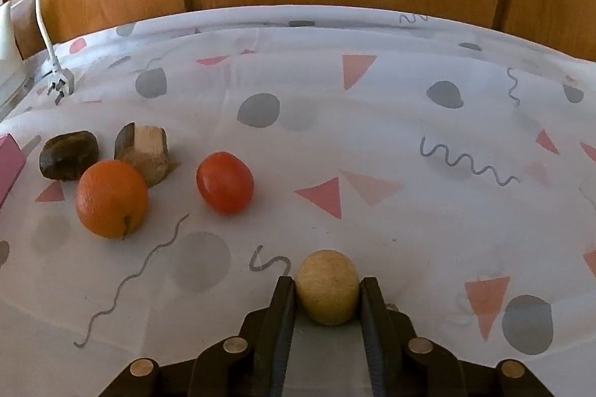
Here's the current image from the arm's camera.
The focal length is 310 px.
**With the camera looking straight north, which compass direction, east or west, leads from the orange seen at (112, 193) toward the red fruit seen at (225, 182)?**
East.

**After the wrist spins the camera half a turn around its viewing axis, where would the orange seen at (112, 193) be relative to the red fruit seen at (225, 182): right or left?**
Right.

